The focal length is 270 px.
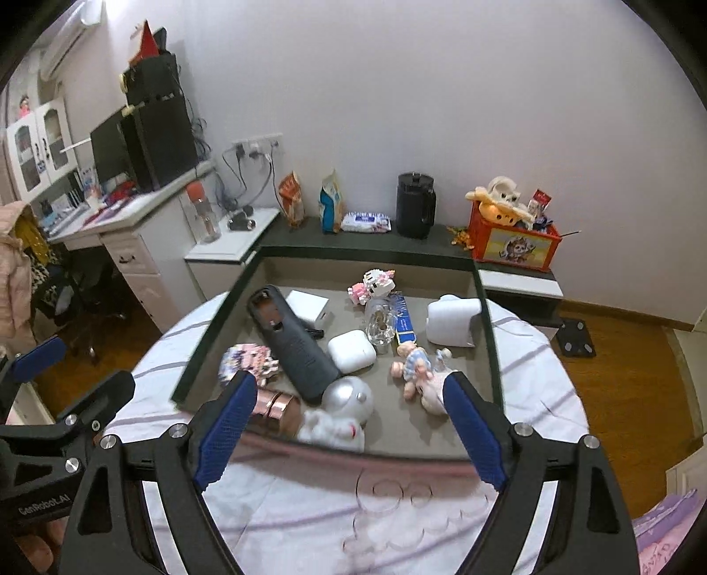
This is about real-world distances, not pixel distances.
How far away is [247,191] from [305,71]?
0.620 m

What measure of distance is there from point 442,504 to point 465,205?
1.092 meters

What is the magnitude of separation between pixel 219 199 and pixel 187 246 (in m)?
0.313

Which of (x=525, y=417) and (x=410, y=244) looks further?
(x=410, y=244)

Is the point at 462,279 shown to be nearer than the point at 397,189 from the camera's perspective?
Yes

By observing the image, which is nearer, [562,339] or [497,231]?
[497,231]

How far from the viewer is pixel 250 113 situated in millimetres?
887

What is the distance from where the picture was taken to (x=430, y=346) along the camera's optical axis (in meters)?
0.291

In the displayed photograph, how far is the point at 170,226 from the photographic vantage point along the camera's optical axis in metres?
0.884

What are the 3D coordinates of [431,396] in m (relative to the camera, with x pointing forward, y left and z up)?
(0.211, -0.070, -0.078)

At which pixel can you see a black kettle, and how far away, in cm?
(415, 205), 91.0 cm

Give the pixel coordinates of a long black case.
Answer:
(291, 345)

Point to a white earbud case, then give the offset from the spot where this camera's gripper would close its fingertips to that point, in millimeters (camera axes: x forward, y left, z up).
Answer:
(351, 349), offset (143, -2, -10)

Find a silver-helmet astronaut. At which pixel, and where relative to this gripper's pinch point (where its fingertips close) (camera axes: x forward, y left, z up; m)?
[347, 400], offset (0.078, 0.002, -0.040)

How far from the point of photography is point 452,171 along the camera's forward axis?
3.034 feet

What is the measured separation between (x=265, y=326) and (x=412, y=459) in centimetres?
19.9

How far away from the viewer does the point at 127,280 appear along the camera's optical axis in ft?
3.028

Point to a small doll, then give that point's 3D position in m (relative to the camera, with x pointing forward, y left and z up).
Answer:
(413,365), at (0.243, -0.060, -0.057)

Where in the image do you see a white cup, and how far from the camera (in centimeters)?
(453, 320), 26.2 centimeters

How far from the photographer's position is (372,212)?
3.700 ft

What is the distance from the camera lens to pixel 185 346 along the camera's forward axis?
30.9 centimetres

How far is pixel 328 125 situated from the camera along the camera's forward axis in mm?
895

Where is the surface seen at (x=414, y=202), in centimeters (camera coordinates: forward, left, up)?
(90.4, -23.5, 35.8)
